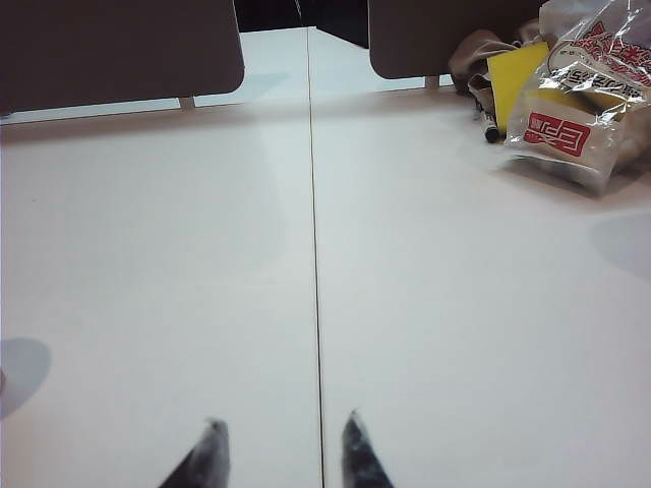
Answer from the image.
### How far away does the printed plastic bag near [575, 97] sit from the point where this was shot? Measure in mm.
438

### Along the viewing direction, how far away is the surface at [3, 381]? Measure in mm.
286

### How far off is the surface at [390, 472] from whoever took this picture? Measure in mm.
222

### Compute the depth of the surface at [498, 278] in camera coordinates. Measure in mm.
340

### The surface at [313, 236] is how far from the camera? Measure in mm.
408

